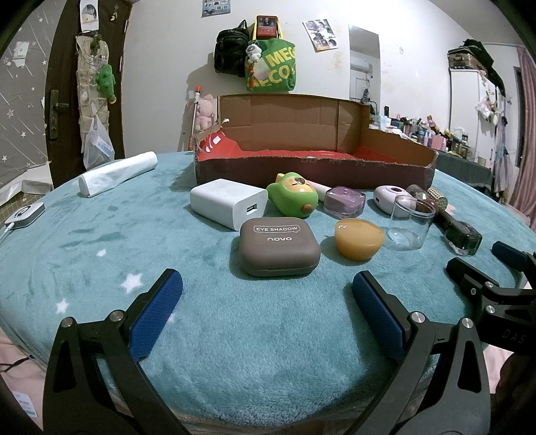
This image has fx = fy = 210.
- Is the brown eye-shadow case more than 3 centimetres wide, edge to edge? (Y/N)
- Y
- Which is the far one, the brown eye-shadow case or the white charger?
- The white charger, I'd say.
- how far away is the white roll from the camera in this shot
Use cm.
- Looks like 26.5 centimetres.
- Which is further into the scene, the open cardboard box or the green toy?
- The open cardboard box sits farther back.
